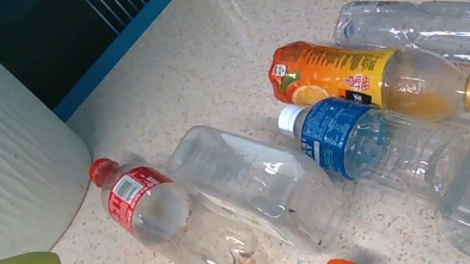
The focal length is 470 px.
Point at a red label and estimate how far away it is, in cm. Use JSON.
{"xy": [139, 179], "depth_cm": 43.3}
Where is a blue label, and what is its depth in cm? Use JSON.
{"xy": [330, 121], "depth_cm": 37.5}
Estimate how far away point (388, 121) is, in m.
0.36
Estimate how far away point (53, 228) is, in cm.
50.7
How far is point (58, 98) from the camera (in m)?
0.74
